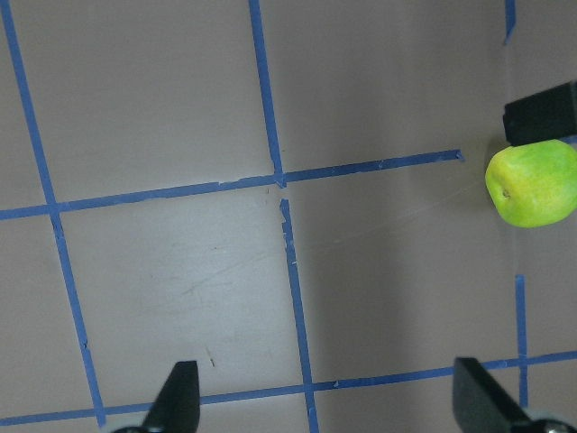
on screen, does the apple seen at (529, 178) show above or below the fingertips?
above
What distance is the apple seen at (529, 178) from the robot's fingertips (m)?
0.303m
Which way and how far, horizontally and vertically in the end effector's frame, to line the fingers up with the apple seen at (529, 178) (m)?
right: 0.197m, then up: 0.069m
